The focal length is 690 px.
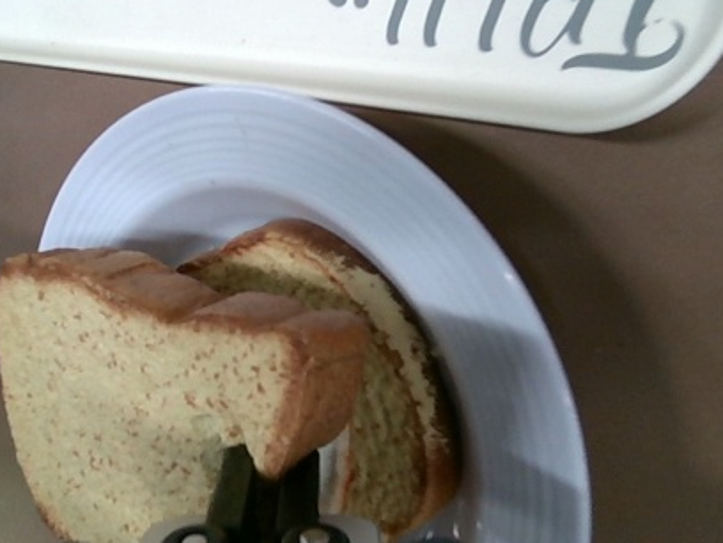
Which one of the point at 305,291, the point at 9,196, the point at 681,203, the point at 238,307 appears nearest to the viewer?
the point at 238,307

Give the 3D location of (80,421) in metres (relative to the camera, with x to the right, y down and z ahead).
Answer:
(-0.079, 0.042, 0.190)

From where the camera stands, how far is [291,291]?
8.01 inches

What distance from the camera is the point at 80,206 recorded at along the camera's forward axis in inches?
9.62

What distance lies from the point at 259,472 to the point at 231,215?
96mm

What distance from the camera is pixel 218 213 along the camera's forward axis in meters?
0.221

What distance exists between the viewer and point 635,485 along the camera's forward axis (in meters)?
0.196

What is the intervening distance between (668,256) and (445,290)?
0.057 metres

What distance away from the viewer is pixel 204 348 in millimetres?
152

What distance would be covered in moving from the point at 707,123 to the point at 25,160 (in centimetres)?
27.9

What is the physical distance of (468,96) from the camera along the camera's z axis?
0.630 ft

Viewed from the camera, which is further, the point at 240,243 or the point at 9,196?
the point at 9,196

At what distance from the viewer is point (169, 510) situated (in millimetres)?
173

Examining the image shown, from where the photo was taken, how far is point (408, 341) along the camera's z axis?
19.0 cm

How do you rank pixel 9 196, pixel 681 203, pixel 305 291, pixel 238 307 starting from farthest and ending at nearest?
pixel 9 196 > pixel 305 291 > pixel 681 203 > pixel 238 307

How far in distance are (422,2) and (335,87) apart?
37mm

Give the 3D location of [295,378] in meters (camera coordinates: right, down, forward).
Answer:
(-0.014, 0.021, 0.139)

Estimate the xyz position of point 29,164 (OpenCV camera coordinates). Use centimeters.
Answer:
(-15.5, -5.0, 30.8)

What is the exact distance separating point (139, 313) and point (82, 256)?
1.52 inches

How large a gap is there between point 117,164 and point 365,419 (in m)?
0.121

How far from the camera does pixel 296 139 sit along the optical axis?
0.628 feet

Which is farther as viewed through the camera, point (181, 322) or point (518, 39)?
point (518, 39)
